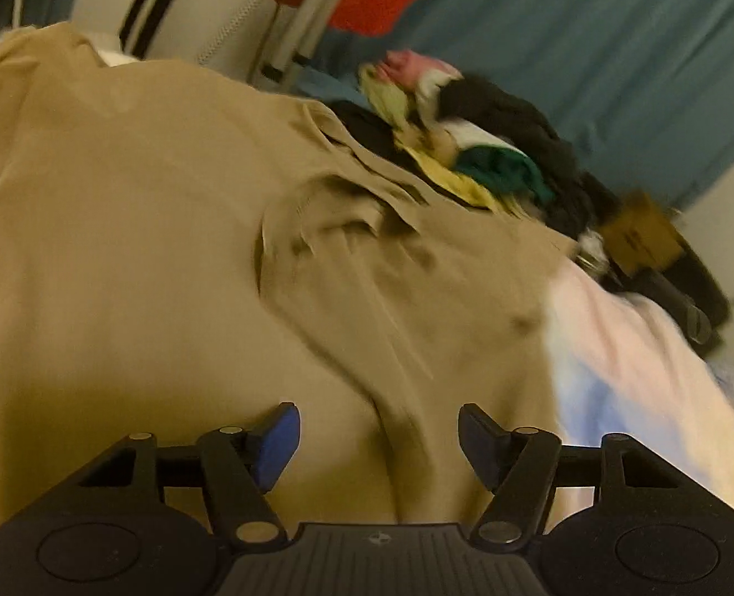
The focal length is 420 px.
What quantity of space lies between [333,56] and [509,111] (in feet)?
1.799

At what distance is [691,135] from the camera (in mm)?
1283

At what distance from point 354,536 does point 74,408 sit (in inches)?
5.70

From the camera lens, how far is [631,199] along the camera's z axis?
141.2 cm

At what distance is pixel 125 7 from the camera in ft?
3.308

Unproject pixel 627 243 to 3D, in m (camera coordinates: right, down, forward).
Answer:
(1.041, -0.231, 1.422)

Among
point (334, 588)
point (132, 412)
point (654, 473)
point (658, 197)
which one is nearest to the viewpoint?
point (334, 588)

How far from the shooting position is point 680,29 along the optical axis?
0.964 meters

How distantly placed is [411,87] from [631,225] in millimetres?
1031

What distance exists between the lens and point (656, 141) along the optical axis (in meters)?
1.326

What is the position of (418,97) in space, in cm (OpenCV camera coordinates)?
(13.5, -54.2, 102.4)

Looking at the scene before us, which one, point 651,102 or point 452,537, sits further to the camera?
point 651,102

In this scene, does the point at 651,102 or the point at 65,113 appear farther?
the point at 651,102

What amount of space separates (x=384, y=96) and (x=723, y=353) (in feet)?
5.507

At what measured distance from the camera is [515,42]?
109.1 centimetres

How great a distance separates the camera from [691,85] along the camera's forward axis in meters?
1.121

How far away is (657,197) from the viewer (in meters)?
1.532

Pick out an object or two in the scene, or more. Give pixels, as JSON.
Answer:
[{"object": "tan cloth garment", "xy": [155, 259]}]
